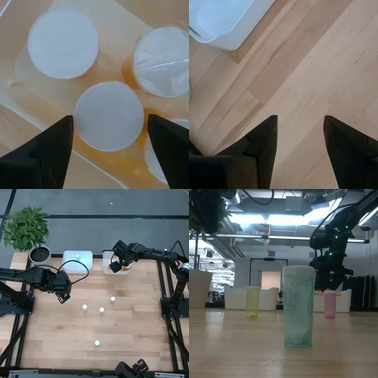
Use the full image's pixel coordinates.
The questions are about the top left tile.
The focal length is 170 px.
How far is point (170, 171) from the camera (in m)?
0.080
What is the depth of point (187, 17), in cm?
16.6
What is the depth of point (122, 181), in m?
0.182
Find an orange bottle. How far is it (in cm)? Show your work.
Position in the image: (109, 116)
Opposite edges: (104, 82), (113, 151)
Span in pixels = √((113 − 104)² + (151 − 82)²) = 70 px
True span ≈ 4.2 cm
Distance from the camera = focal length × true span / span in pixels = 170 × 4.2 / 70 = 10.2 cm
